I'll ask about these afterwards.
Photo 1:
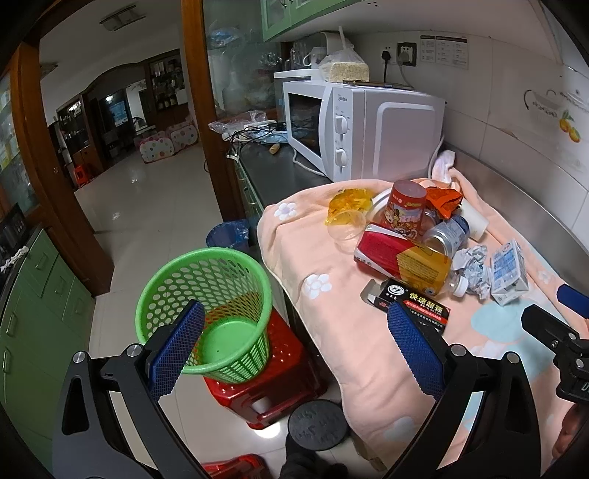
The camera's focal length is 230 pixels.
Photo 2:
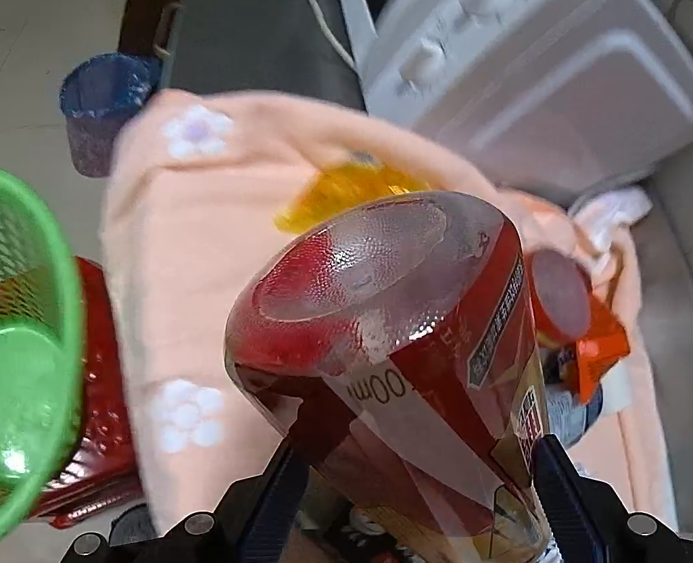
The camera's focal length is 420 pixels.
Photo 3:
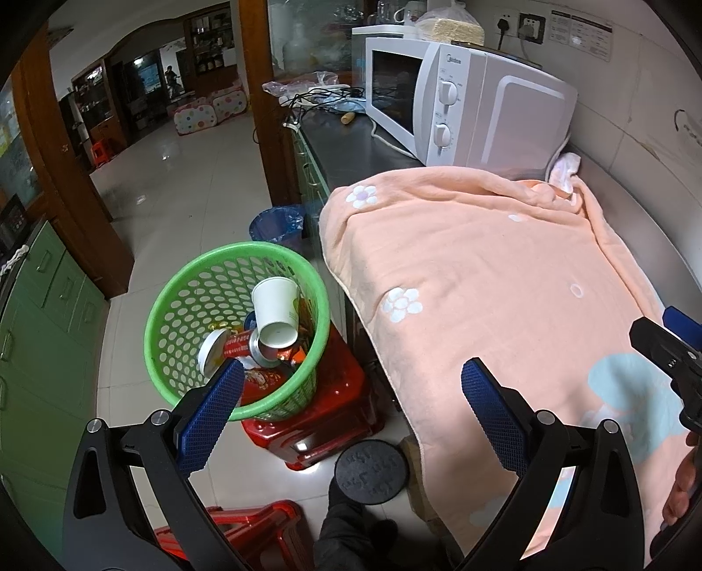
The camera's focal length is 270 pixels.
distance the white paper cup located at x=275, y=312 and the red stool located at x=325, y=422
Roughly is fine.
31 cm
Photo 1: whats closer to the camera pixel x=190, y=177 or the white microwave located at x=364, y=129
the white microwave located at x=364, y=129
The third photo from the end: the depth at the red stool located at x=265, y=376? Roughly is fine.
48 cm
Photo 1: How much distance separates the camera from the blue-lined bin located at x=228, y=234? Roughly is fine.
133 cm
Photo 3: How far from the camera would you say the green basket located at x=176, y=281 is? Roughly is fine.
35 cm
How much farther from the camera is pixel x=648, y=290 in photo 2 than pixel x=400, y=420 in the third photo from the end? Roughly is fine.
25 cm
